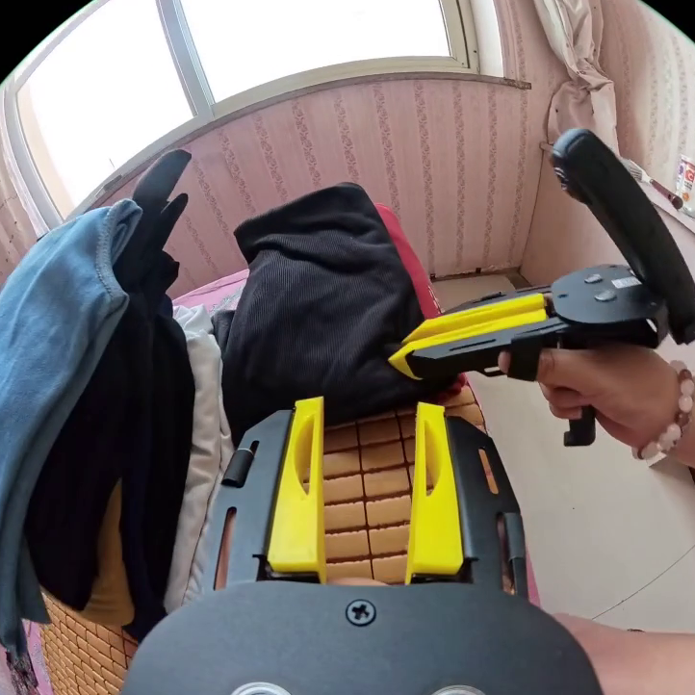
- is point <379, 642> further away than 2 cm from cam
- Yep.
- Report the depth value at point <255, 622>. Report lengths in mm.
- 35 mm.
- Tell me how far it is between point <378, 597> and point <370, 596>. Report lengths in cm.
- 0.2 cm.
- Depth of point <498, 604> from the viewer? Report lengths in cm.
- 3.4 cm.
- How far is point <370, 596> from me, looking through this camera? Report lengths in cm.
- 4.0 cm.
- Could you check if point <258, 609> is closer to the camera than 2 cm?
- Nope.
